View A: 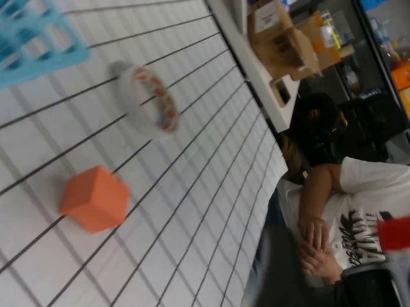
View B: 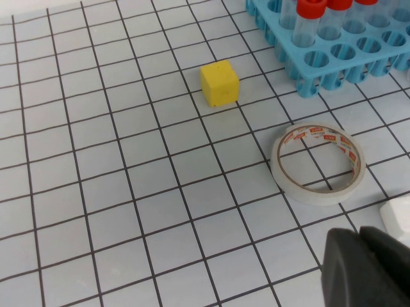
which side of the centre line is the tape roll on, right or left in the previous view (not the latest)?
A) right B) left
B)
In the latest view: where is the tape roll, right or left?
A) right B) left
A)
